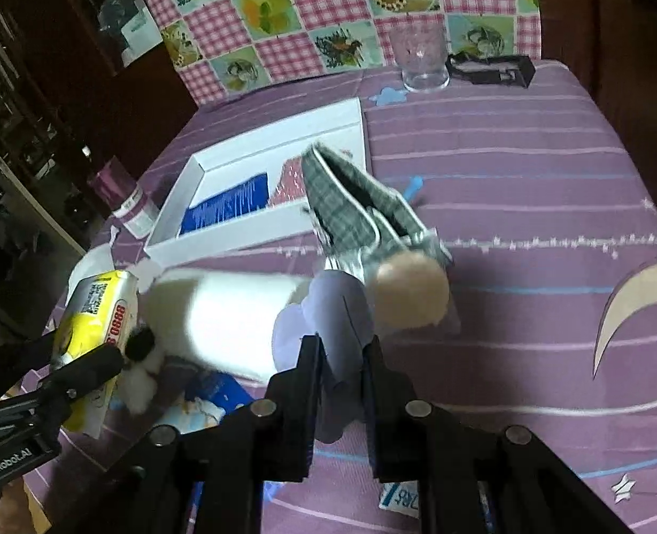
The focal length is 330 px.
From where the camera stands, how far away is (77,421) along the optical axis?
0.407 ft

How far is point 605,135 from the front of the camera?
0.843ft

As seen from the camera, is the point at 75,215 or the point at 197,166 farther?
the point at 75,215

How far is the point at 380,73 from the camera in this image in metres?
0.511

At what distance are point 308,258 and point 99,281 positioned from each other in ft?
0.599

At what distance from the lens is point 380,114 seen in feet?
1.372

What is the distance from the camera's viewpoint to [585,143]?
10.33 inches

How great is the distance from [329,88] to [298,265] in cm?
40.5

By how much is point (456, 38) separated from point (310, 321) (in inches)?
22.40

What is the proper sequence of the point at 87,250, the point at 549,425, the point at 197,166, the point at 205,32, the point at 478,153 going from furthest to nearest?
1. the point at 87,250
2. the point at 205,32
3. the point at 197,166
4. the point at 478,153
5. the point at 549,425

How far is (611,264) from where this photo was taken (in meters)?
0.186

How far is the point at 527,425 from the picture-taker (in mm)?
155

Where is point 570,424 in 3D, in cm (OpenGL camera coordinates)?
(14.7, -9.7, -14.3)

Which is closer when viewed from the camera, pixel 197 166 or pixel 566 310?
pixel 566 310

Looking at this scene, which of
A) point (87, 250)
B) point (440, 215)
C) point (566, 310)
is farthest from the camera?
point (87, 250)

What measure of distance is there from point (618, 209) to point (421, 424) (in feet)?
0.947

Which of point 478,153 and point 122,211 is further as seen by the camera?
point 122,211

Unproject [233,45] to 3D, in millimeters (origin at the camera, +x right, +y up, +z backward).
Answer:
(-201, 458, -550)

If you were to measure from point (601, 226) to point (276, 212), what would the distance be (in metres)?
0.293

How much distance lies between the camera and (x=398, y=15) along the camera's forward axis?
425mm

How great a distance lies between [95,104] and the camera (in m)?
0.791

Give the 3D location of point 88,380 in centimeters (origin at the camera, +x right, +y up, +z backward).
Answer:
(-12.0, -5.7, -12.5)

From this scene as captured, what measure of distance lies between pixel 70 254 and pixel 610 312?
2.737m
